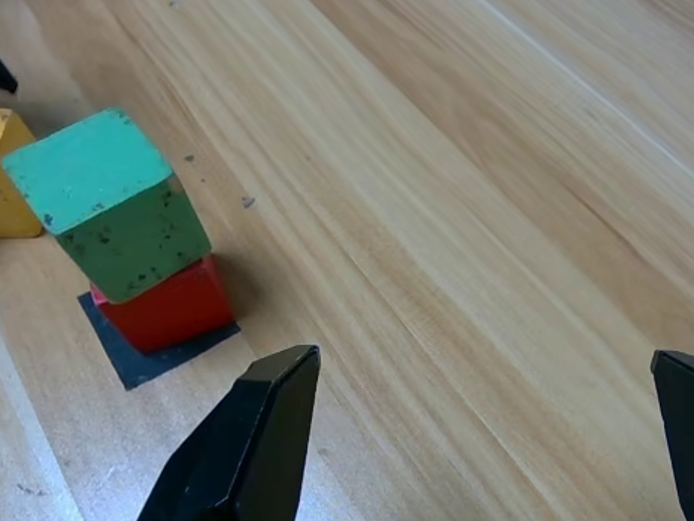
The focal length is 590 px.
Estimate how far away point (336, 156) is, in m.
0.29
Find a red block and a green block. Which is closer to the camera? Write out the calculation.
Red block: pixel (187, 306), depth ≈ 22.2 cm
Green block: pixel (97, 184), depth ≈ 17.6 cm
Comparison: 17.6 < 22.2
Answer: green block
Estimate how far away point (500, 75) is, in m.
0.32
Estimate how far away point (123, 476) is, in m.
0.21
